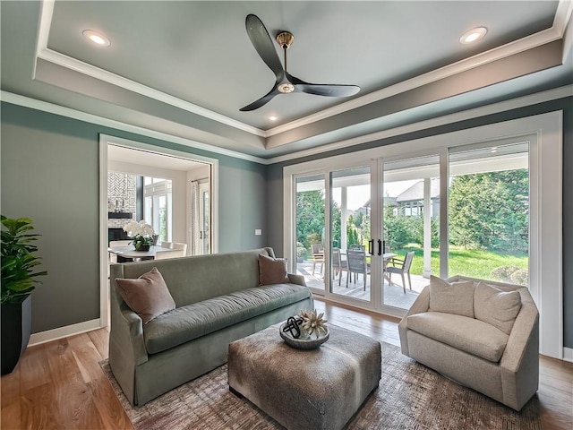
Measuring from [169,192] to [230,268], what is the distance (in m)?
5.45

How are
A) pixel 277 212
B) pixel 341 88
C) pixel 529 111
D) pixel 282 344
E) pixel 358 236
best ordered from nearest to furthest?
1. pixel 282 344
2. pixel 341 88
3. pixel 529 111
4. pixel 358 236
5. pixel 277 212

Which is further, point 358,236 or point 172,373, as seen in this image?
point 358,236

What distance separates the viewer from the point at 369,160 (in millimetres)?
3902

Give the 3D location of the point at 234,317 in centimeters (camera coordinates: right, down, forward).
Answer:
(-51, 100, 243)

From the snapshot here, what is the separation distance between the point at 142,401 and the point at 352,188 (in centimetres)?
368

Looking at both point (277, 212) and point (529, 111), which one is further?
point (277, 212)

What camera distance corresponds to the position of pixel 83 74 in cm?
260

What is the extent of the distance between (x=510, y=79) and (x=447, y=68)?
1.87 feet

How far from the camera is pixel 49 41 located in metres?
2.22

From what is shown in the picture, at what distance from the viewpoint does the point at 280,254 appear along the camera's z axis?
16.9ft

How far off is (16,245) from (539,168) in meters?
5.18

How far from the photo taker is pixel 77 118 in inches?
119

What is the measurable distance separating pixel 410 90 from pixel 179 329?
11.3 feet

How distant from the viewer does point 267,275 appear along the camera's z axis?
3.44 m

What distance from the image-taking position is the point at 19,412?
1751mm

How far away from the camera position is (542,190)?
257 cm

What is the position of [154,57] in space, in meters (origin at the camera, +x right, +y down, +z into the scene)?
(-1.30, -1.55, 2.46)

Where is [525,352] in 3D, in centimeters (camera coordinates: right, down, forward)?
(169, 97, 177)

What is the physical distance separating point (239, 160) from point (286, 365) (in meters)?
4.02

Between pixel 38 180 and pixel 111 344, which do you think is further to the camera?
pixel 38 180

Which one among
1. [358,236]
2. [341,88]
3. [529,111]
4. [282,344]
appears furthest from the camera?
[358,236]

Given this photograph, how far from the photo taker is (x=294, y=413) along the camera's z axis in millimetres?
1483
